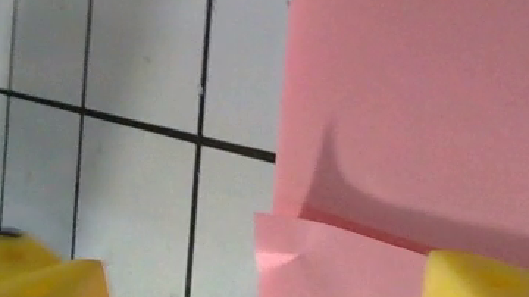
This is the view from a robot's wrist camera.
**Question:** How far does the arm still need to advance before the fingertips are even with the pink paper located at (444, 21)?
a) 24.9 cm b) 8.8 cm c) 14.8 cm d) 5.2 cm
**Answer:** b

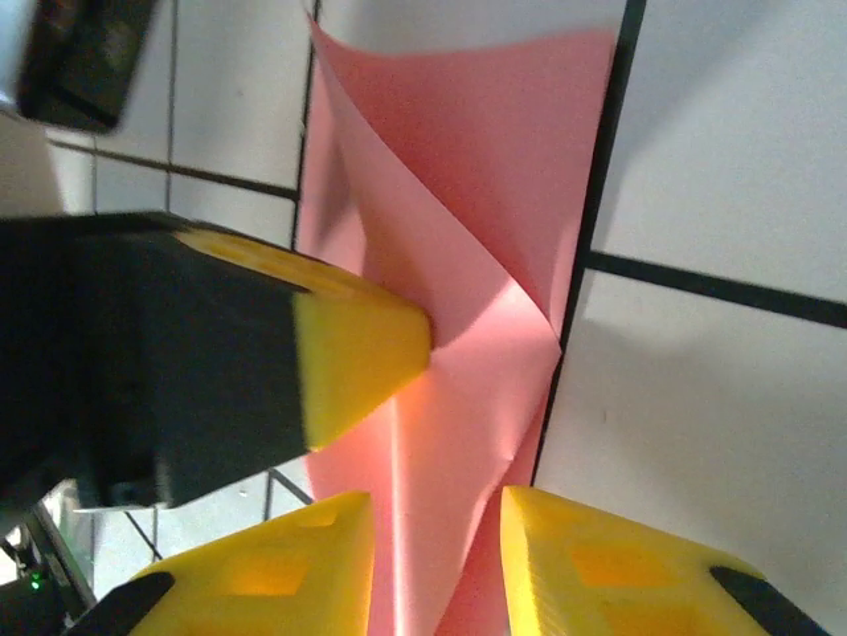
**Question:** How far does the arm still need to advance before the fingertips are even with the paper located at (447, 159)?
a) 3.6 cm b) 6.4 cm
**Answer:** b

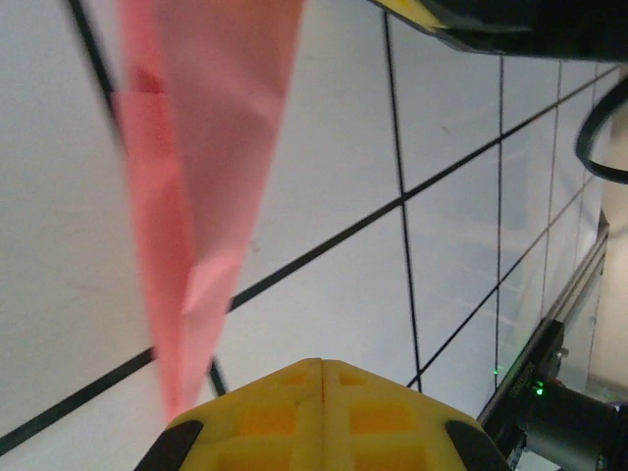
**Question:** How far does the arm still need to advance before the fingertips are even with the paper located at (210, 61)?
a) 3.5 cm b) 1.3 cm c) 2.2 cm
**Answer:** a

